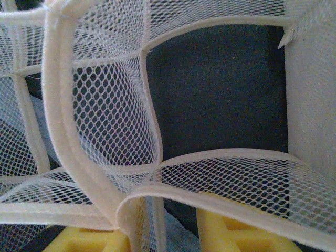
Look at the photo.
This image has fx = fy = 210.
Which is closer to the camera if you compare pixel (205,94) and pixel (72,228)?
Pixel (72,228) is closer.
Pixel (14,65) and pixel (85,225): which is further from the camera?
Pixel (14,65) is farther.
Which is further off, pixel (74,226) or pixel (169,84)?
The more distant is pixel (169,84).
